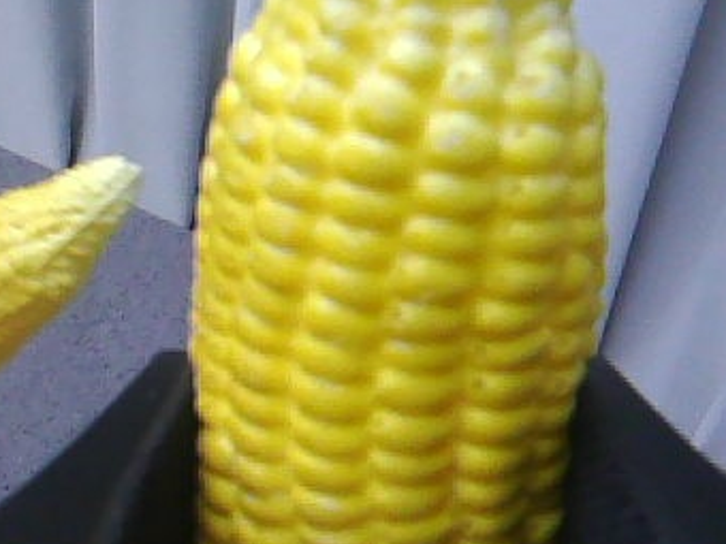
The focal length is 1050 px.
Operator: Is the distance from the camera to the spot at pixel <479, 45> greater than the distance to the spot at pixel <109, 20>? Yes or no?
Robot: No
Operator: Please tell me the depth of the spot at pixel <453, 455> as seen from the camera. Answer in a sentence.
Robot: Measured from the camera, the spot at pixel <453, 455> is 3.8 inches away.
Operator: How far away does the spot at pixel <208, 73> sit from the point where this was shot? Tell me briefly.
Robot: The depth at the spot at pixel <208, 73> is 31.6 inches.
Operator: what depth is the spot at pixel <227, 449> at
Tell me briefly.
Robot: The depth of the spot at pixel <227, 449> is 4.1 inches.
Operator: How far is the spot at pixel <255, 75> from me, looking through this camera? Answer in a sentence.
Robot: The spot at pixel <255, 75> lies at roughly 3.7 inches from the camera.
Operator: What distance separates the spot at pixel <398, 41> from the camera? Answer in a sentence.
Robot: From the lens, the spot at pixel <398, 41> is about 3.4 inches away.
